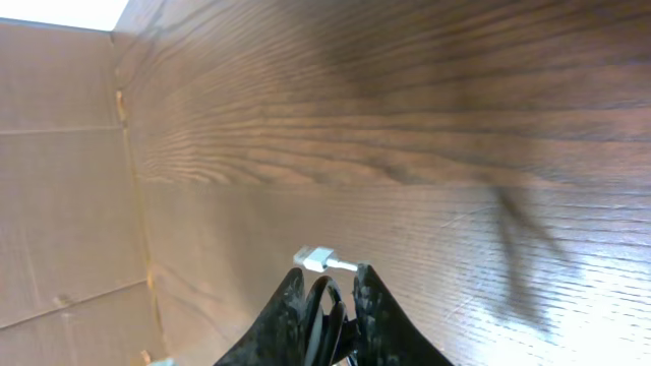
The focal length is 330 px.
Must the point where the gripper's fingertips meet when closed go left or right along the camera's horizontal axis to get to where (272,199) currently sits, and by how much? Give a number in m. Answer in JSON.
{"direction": "left", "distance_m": 0.053}

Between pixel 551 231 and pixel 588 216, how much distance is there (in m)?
0.017

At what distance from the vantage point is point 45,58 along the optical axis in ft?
2.224

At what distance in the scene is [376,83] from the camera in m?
0.225

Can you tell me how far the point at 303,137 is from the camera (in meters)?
0.293

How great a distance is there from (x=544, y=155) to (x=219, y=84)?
34.8cm

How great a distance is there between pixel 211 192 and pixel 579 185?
0.418 metres

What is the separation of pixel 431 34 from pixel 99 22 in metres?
0.796

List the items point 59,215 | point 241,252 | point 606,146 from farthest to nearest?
point 59,215 > point 241,252 > point 606,146

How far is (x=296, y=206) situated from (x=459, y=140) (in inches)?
6.74

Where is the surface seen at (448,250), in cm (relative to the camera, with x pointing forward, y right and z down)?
(20.5, 7.8, 4.3)

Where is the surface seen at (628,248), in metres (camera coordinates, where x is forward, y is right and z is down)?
(0.141, 0.132, 0.029)

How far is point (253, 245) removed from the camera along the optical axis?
0.396 meters

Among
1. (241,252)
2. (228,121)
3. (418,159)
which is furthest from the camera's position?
(241,252)

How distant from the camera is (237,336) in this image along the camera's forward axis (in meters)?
0.478

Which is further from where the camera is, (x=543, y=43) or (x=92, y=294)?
(x=92, y=294)

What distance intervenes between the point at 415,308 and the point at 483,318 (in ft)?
0.157

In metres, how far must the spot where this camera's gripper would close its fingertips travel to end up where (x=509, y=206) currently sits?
0.129

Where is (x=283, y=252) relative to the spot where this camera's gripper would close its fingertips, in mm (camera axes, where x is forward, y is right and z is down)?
(254, -41, 40)

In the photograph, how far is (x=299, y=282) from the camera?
8.6cm

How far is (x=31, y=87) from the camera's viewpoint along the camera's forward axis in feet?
2.184

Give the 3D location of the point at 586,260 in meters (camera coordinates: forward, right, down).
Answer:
(0.153, 0.123, 0.037)

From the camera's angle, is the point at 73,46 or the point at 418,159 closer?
the point at 418,159

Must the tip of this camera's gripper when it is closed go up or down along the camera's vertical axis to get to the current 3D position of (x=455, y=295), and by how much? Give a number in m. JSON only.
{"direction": "down", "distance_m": 0.037}

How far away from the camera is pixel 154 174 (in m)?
0.666

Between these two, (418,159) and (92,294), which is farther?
(92,294)

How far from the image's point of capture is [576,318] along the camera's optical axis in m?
0.159
